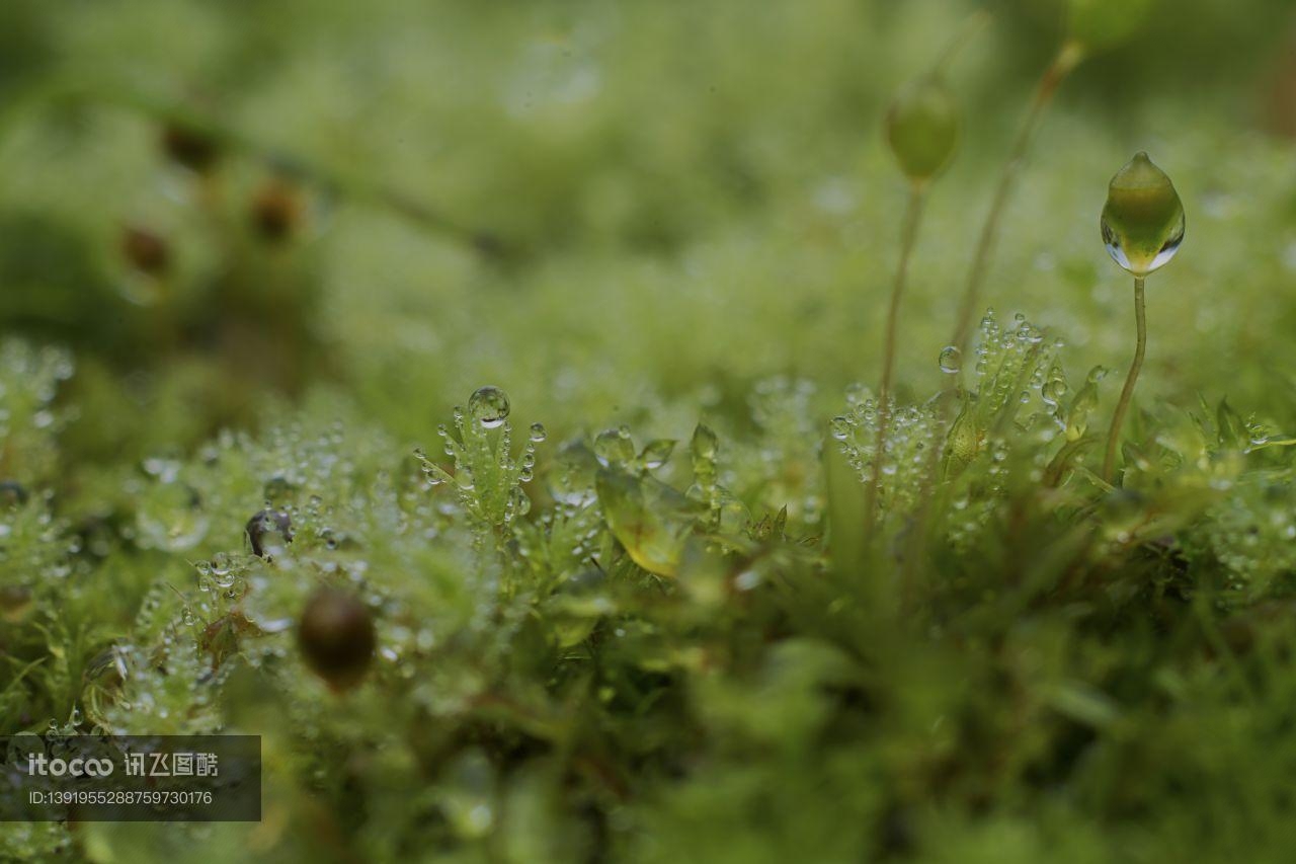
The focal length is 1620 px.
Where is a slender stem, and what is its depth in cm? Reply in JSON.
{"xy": [891, 346], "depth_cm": 4.9}
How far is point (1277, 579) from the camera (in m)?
0.048
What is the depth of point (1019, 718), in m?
0.042
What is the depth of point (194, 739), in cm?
4.8
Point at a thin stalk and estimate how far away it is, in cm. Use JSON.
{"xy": [979, 272], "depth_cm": 4.7}
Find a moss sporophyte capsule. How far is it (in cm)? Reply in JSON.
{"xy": [1139, 253], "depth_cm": 4.8}
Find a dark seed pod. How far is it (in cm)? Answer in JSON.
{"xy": [336, 637], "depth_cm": 4.3}
